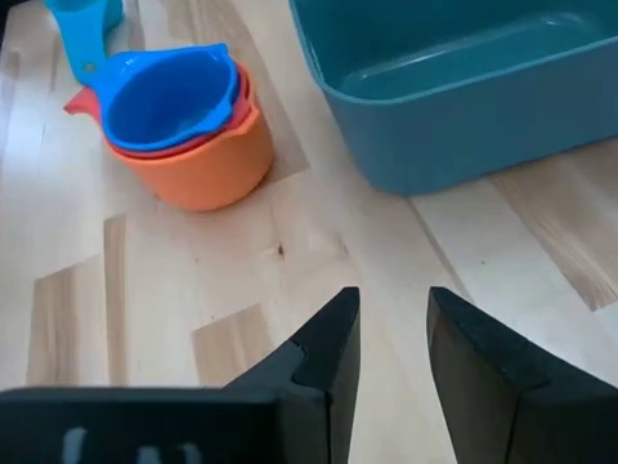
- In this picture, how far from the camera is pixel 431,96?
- Measured from the camera, pixel 431,96 is 15 centimetres away.
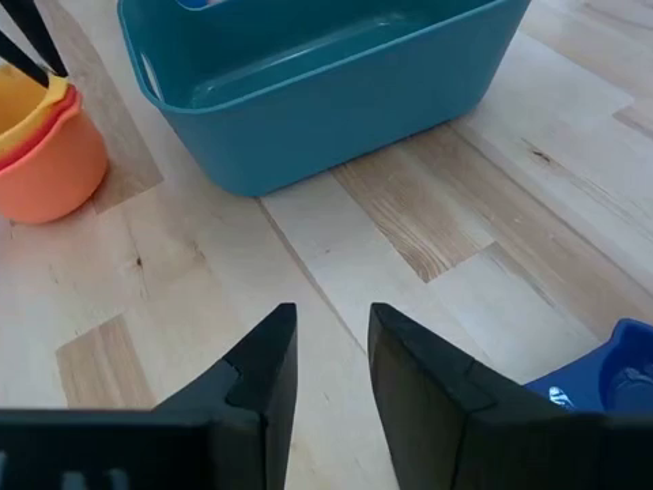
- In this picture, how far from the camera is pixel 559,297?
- Measured from the camera, pixel 559,297 is 21 centimetres away.
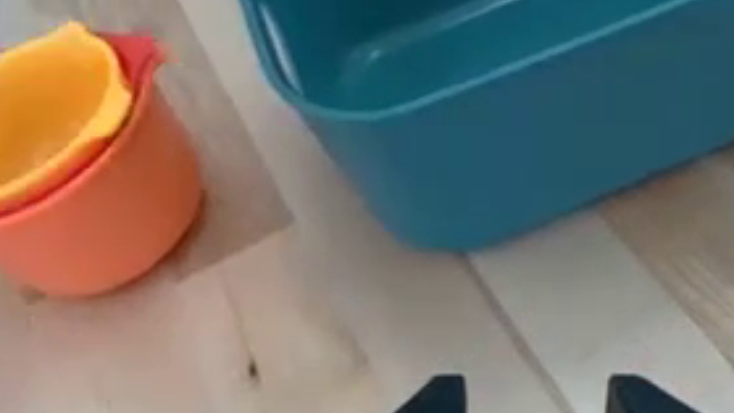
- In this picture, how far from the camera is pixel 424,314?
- Measured from the camera, pixel 424,314 is 26 centimetres away.
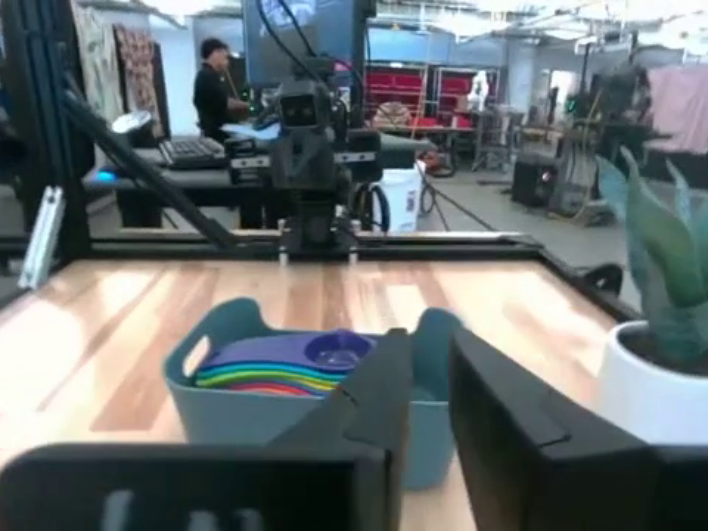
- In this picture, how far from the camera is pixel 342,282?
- Measured from the camera, pixel 342,282 is 68 centimetres away.
